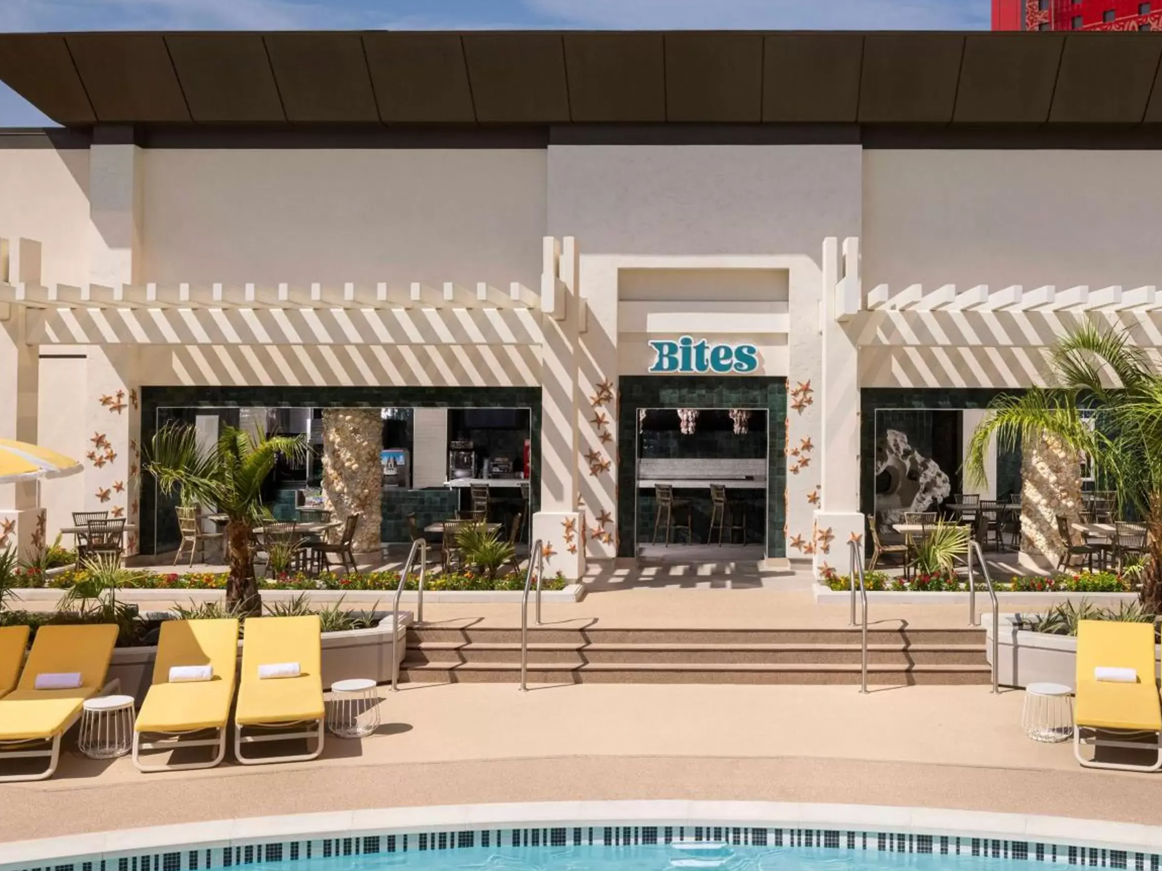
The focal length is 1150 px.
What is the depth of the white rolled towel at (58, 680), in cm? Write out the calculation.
Edges: (34, 681), (82, 679)
Actual size ≈ 38.9 cm
Size in the image = √((82 - 34)² + (681 - 679)²) = 48 px
Distance from the camera = focal length · actual size / size in the image = 1150 · 38.9 / 48 = 932.0 cm
